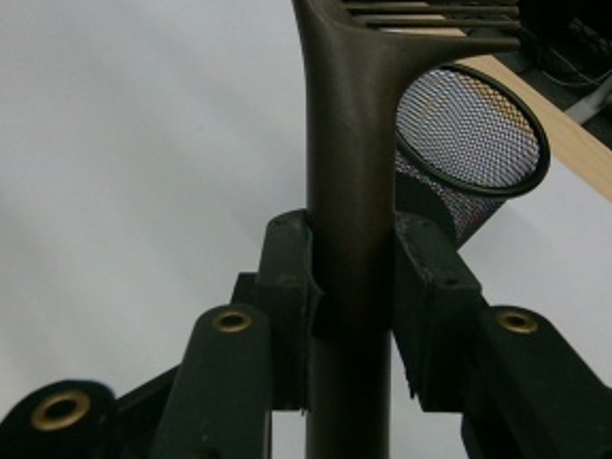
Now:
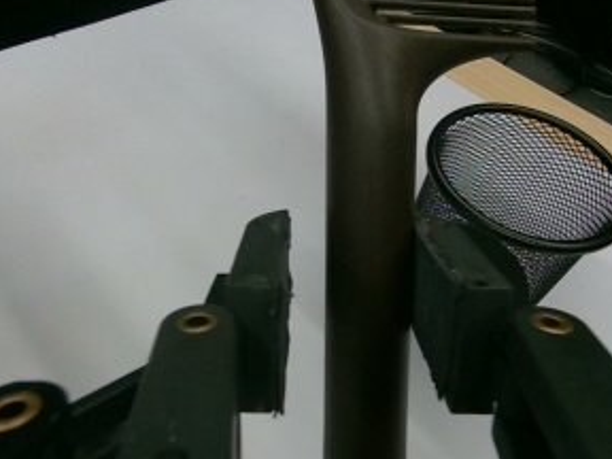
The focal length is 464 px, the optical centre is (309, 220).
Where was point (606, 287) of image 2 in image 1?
[521, 242]
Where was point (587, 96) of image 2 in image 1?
[539, 78]
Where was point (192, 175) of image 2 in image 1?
[152, 100]
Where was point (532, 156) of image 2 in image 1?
[472, 114]
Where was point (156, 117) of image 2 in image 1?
[118, 38]
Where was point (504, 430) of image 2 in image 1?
on the gripper
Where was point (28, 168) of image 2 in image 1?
out of view
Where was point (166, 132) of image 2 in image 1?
[128, 54]
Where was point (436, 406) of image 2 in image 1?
hidden
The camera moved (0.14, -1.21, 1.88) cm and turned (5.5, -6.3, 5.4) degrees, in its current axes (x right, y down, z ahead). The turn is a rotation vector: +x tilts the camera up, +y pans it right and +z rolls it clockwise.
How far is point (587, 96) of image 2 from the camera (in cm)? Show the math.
Same point in image 1: (539, 78)
Lens distortion: small
Without the rotation = (539, 78) rotated by (-5.5, 6.3, -5.4) degrees = (586, 94)
Parallax in y = 94 - 96 = -2 px, too small to triangulate
Depth by eye ~ 151.7 cm
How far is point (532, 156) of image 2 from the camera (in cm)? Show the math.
Same point in image 1: (472, 114)
Lens distortion: small
Without the rotation = (472, 114) rotated by (-5.5, 6.3, -5.4) degrees = (519, 139)
Parallax in y = 139 - 156 = -17 px
Pixels from centre = 139 - 220 = -81 px
Depth = (focal length * move down - pixels from centre * move ahead) / parallax = (464 * (-1.21) - (-81) * 1.88) / (-17) = (-561.44 - (-152.28)) / (-17) = -409.16 / (-17) = 24.1 cm
